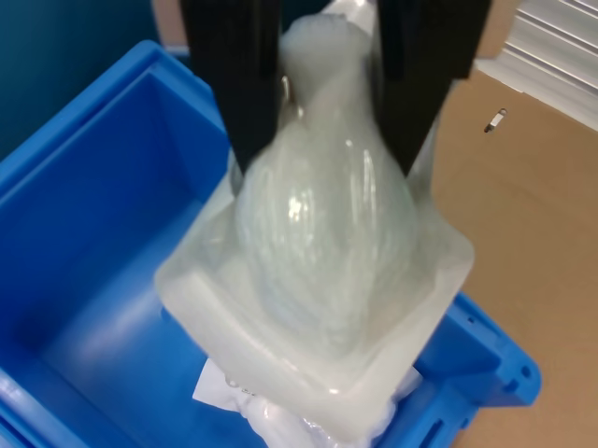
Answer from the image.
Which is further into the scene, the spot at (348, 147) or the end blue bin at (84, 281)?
end blue bin at (84, 281)
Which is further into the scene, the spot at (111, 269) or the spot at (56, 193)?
spot at (111, 269)
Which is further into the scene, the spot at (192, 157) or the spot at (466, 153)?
spot at (466, 153)
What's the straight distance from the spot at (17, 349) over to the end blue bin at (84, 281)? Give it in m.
0.050
